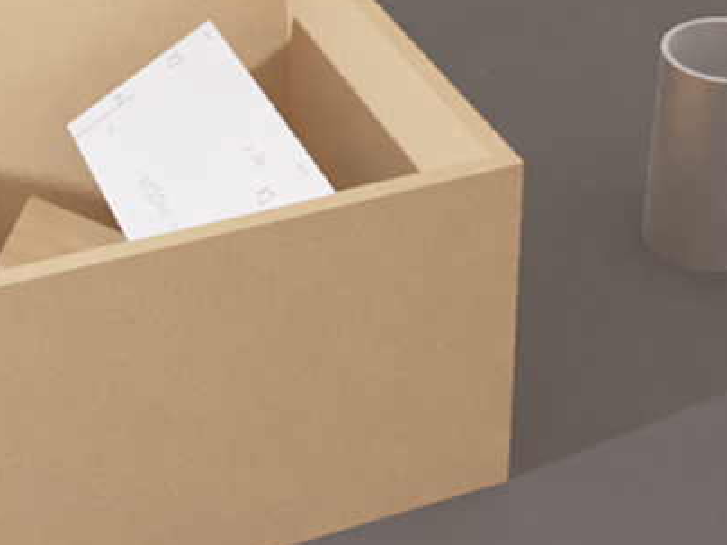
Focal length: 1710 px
In camera coordinates, the spot at 4,42 has a depth of 841 millimeters.
The distance separating the spot at 71,24 and the mug at 722,146 is roughly 331 millimeters.
Out of the spot at 339,81 and the spot at 135,313, the one further from the camera is the spot at 339,81.
Comparing the spot at 470,85 with the mug at 722,146, the nearer to the camera is the mug at 722,146.
